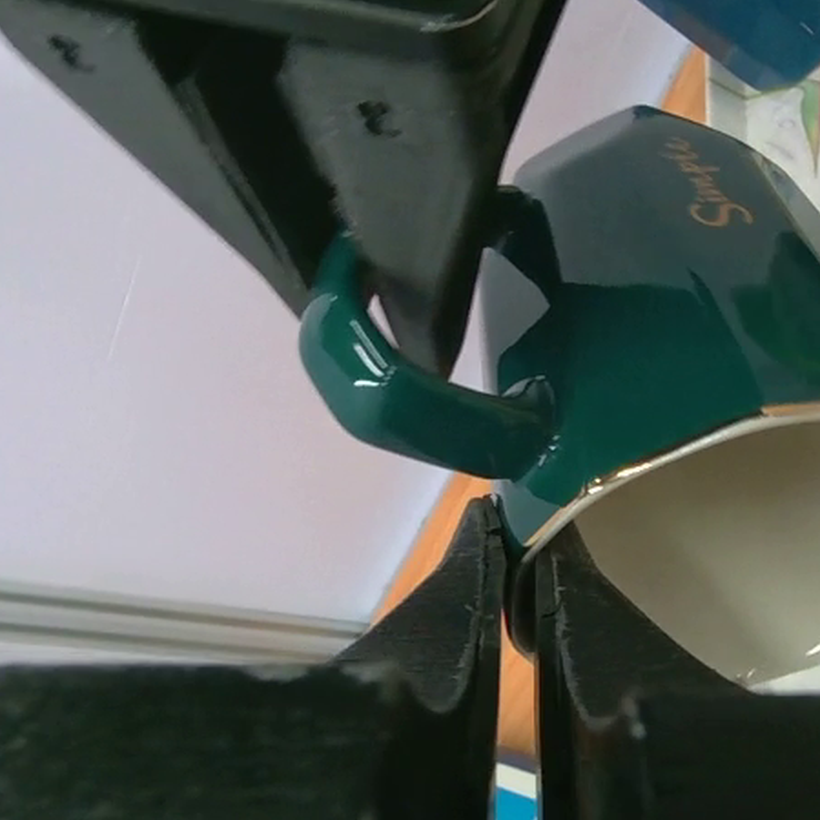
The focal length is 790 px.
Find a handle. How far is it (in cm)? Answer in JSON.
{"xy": [474, 432], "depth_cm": 11.6}
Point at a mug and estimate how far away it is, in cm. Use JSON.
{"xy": [733, 420], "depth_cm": 10.6}
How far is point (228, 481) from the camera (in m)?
0.545
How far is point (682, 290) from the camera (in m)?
0.125
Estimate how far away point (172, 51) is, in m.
0.089
